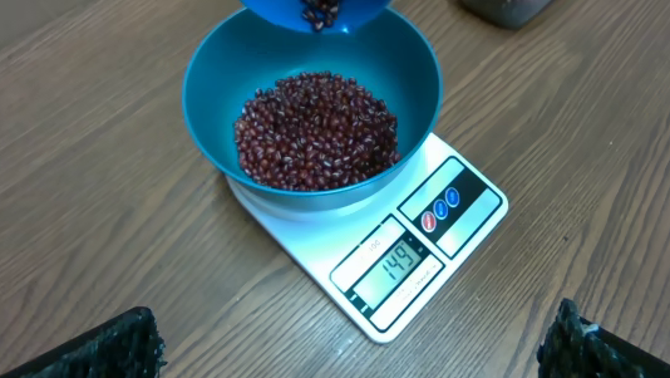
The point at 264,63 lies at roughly 12.9 inches from the camera.
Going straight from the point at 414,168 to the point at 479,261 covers 3.5 inches.
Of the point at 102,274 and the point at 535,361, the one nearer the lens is the point at 535,361.
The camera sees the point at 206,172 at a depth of 14.0 inches.
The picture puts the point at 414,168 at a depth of 12.7 inches.
